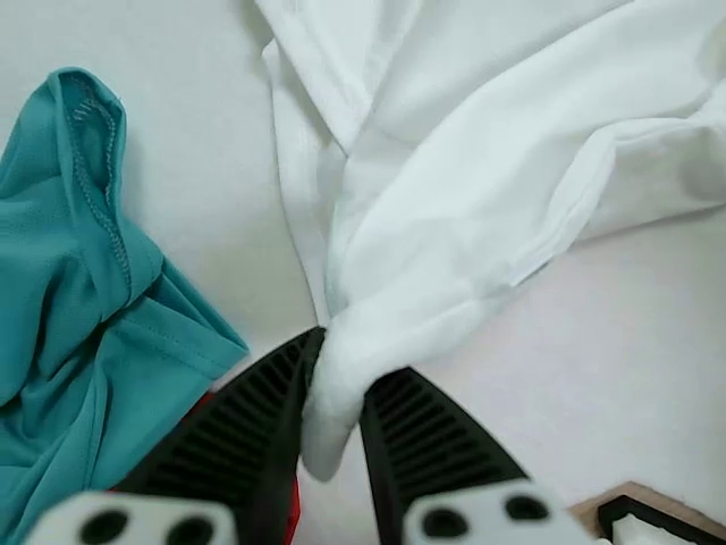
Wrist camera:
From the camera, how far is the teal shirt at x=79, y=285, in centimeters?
Close to 21 cm.
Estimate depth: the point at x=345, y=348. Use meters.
It's roughly 0.12 m from the lens.
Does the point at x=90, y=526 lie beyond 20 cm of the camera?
No.
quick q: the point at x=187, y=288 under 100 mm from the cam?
No.
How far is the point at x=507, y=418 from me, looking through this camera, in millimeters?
Approximately 234 mm.
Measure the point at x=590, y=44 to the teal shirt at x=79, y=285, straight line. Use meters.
Estimated: 0.21 m.
